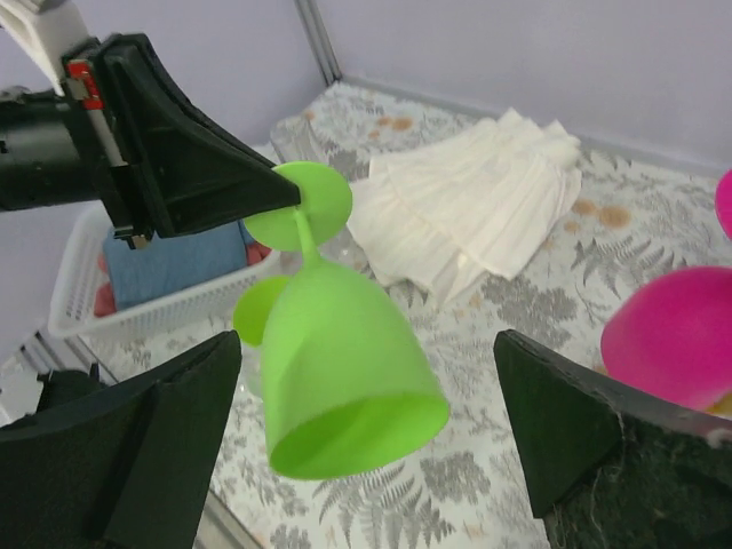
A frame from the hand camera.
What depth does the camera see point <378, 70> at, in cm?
90.9
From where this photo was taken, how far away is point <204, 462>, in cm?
11.7
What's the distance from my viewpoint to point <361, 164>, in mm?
795
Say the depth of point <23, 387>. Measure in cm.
46.5
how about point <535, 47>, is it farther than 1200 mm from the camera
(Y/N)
N
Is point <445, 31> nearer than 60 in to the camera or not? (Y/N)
Y
